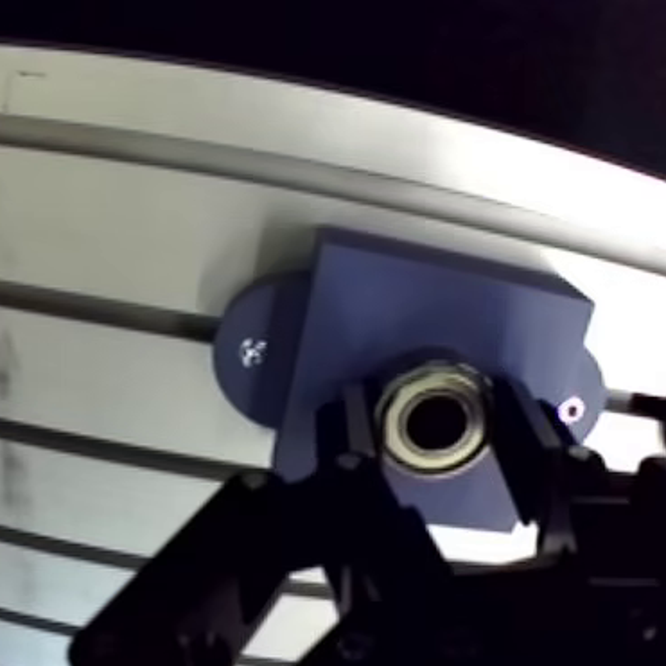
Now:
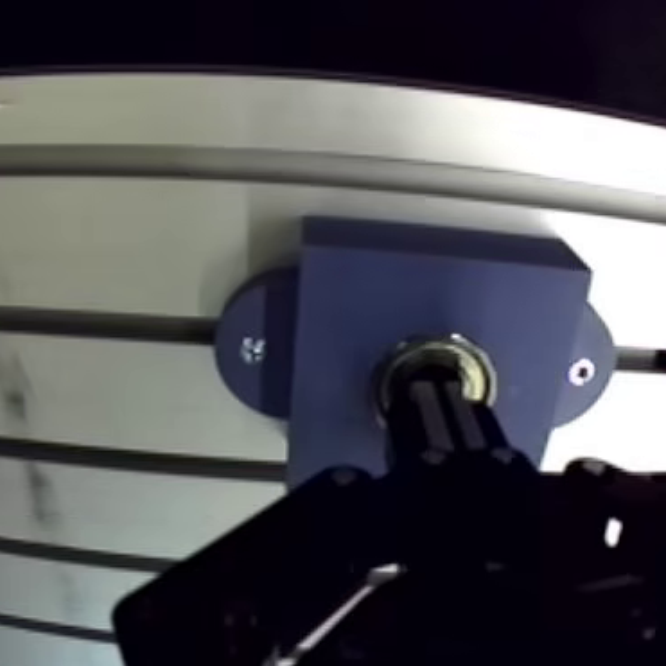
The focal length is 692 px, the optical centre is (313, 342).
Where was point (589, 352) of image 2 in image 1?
[580, 392]
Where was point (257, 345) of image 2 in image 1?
[256, 349]
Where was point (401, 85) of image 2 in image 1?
[429, 111]
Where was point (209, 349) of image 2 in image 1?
[207, 347]
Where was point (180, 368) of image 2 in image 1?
[174, 364]
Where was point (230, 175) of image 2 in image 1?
[250, 177]
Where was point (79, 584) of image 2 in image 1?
[39, 572]
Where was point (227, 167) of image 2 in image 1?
[248, 169]
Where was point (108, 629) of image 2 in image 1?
[61, 620]
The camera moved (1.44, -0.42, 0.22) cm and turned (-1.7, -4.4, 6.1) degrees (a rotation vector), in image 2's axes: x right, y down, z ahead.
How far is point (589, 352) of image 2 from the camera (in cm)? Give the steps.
Same point in image 1: (580, 392)
Lens distortion: too large to triangulate
Estimated depth ~ 19.3 cm
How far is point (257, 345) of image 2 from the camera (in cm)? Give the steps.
Same point in image 1: (256, 349)
Lens distortion: small
Corrected for the turn = (256, 349) rotated by (1.7, 4.4, -6.1) degrees = (309, 332)
Parallax in x = 309 - 257 = 52 px
Pixels from centre = 309 - 313 = -4 px
Depth = (focal length * move right - pixels from centre * move ahead) / parallax = (692 * 1.44 - (-4) * 0.22) / 52 = (996.48 - (-0.88)) / 52 = 997.36 / 52 = 19.2 cm
